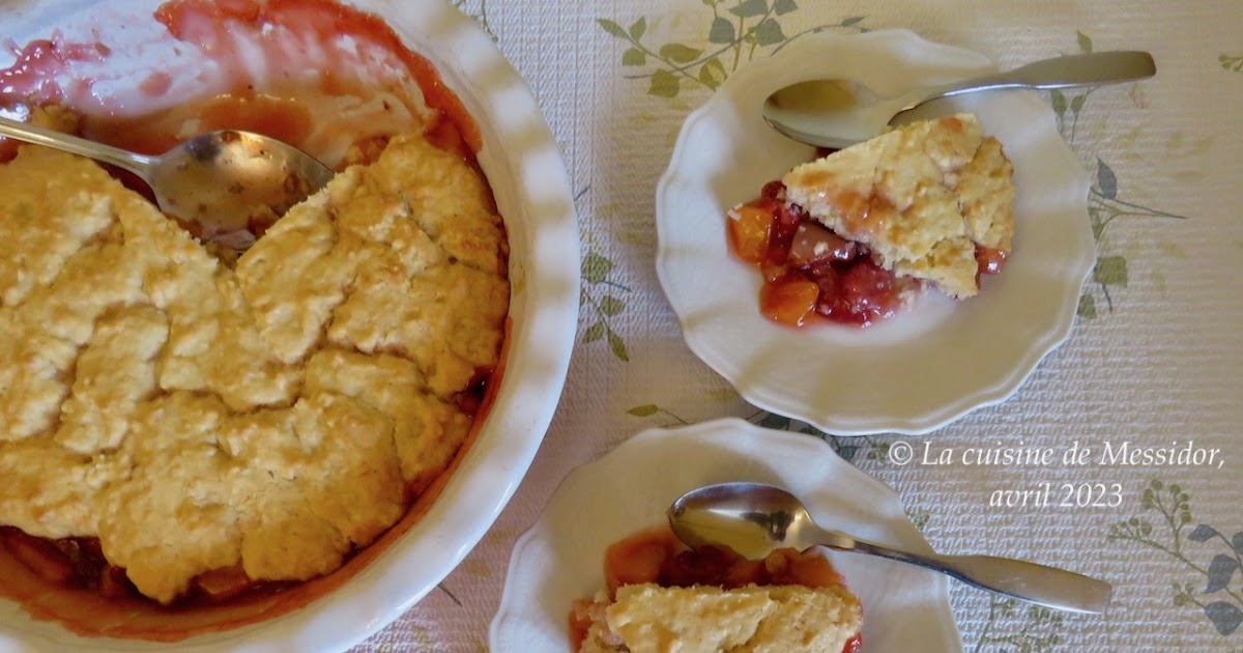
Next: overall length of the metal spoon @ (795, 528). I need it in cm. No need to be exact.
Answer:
16 centimetres
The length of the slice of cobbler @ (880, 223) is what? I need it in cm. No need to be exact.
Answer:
11 centimetres
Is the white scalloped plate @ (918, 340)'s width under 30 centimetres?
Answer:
Yes
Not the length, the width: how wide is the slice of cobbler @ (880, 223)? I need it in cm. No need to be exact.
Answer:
7 centimetres
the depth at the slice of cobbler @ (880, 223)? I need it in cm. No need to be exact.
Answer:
41 centimetres
